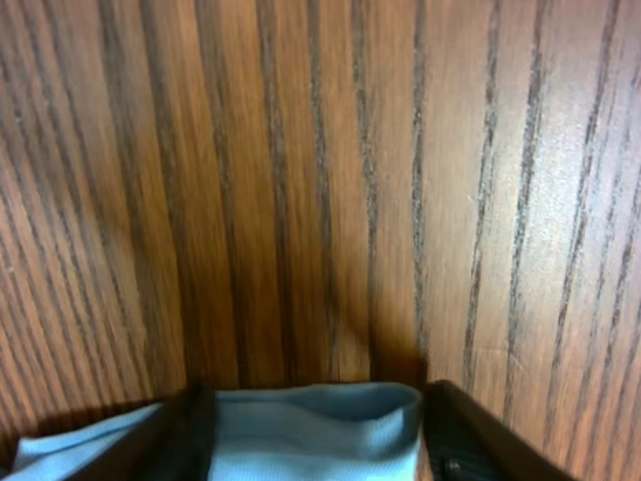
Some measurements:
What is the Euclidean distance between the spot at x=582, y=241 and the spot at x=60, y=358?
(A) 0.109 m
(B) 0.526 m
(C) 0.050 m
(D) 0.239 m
(A) 0.109 m

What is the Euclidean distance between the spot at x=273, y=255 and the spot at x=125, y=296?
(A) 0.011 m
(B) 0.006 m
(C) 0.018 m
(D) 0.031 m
(D) 0.031 m

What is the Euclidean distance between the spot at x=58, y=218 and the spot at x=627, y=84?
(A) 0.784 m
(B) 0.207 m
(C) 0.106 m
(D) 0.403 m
(C) 0.106 m

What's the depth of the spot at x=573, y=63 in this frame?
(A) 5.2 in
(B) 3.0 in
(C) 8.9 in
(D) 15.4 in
(B) 3.0 in

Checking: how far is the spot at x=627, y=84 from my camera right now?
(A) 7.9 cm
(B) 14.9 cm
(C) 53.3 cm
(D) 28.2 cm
(A) 7.9 cm

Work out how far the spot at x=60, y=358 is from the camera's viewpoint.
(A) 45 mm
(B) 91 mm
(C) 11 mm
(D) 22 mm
(B) 91 mm

